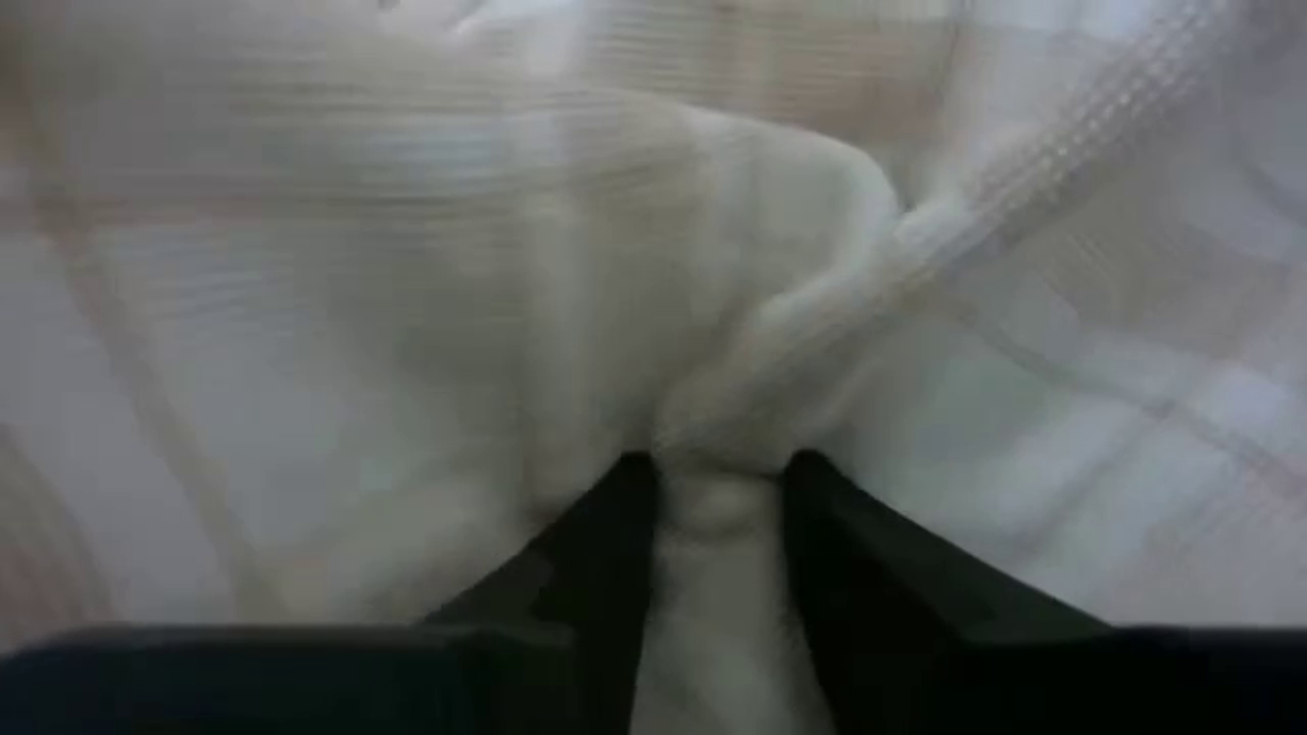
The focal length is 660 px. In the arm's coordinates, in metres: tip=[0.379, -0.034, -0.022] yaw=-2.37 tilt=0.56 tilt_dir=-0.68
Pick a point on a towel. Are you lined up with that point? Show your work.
Towel: at (513, 268)
Spot straight below the gripper: (720, 489)
Gap right in the picture: about -0.031 m
Gap up in the picture: about 0.033 m
Picture right, in the arm's axes = (cos(yaw), sin(yaw)) = (cos(-2.37), sin(-2.37)) = (-0.717, -0.697)
Picture up, in the arm's axes = (-sin(yaw), cos(yaw)) = (0.697, -0.717)
Move = gap right * picture right + gap up * picture up = -0.031 * (-0.717, -0.697) + 0.033 * (0.697, -0.717) = (0.045, -0.002) m
New position = tip + move = (0.379, -0.034) + (0.045, -0.002) = (0.424, -0.036) m
Distance to move = sqrt(0.045^2 + (-0.002)^2) = 0.045 m
Lined up (within 0.02 m)? 0.045 >= 0.02, so no
